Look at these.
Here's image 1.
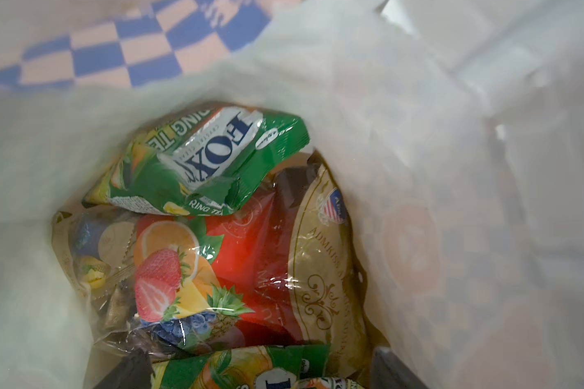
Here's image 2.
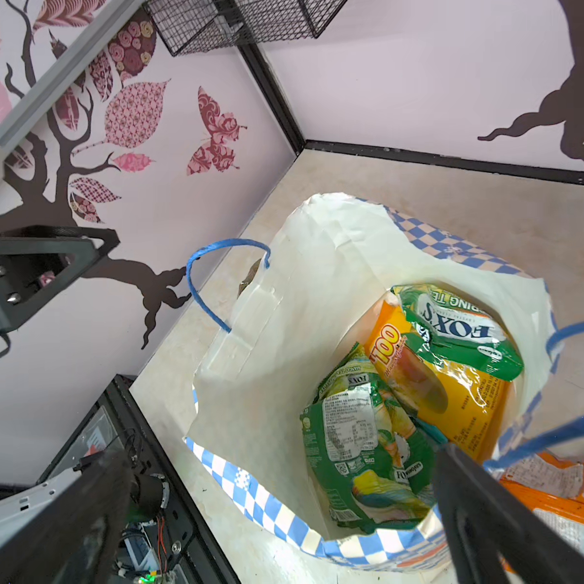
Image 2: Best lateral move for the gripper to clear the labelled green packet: left.
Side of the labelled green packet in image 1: left.
